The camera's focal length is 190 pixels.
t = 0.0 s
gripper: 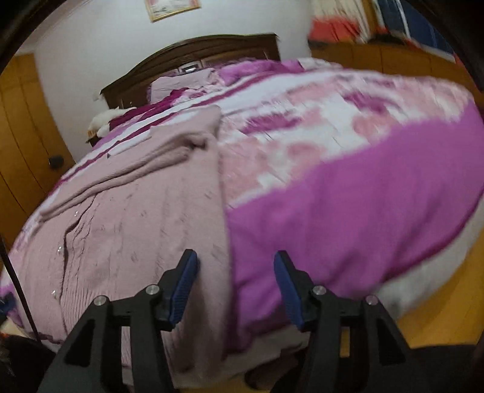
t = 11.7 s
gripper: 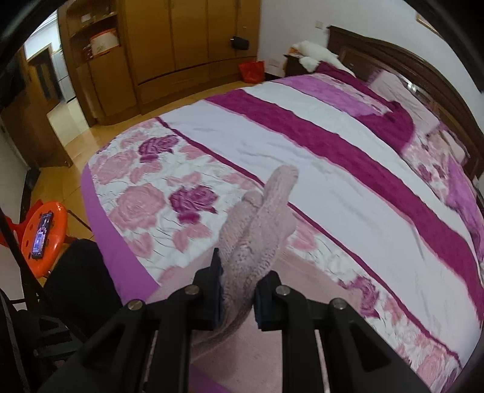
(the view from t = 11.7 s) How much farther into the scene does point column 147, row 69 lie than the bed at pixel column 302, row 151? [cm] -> 71.5 centimetres.
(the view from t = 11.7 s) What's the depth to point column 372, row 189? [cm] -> 38.2 centimetres.
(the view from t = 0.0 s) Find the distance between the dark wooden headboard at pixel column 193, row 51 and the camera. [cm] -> 141.5 centimetres.
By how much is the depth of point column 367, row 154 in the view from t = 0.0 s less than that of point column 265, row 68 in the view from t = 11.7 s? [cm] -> 176.1 centimetres.
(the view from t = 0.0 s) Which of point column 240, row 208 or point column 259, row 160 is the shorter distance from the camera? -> Point column 240, row 208.
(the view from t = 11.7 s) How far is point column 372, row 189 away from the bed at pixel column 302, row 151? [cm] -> 21.5 centimetres.
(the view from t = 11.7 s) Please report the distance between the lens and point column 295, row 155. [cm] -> 43.7 centimetres.
